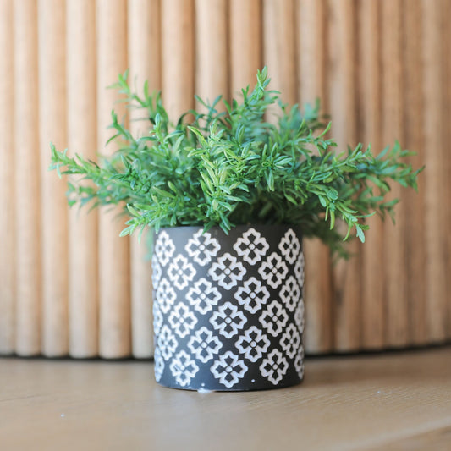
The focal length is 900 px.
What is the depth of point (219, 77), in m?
0.702
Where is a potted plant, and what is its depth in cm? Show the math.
Position in the image: (233, 225)
Opposite edges: (218, 387), (261, 70)
Apparent size = √((261 − 218)² + (387 − 70)²) = 320 px
Actual size ≈ 21.2 cm
Depth = focal length × actual size ÷ apparent size = 900 × 21.2 ÷ 320 = 59.6 cm
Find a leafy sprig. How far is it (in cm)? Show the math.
Position in the image: (239, 169)
Opposite edges: (53, 156), (416, 179)
Apparent size = √((416 − 53)² + (179 − 156)²) = 364 px
Actual size ≈ 24.6 cm
Depth = focal length × actual size ÷ apparent size = 900 × 24.6 ÷ 364 = 60.8 cm
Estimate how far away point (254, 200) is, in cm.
61.1
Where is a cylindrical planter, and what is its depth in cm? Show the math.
Position in the image: (228, 308)
Opposite edges: (227, 389), (233, 228)
Apparent size = √((233 − 227)² + (389 − 228)²) = 161 px
Actual size ≈ 10.6 cm
Depth = focal length × actual size ÷ apparent size = 900 × 10.6 ÷ 161 = 59.3 cm
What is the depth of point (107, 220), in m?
0.707
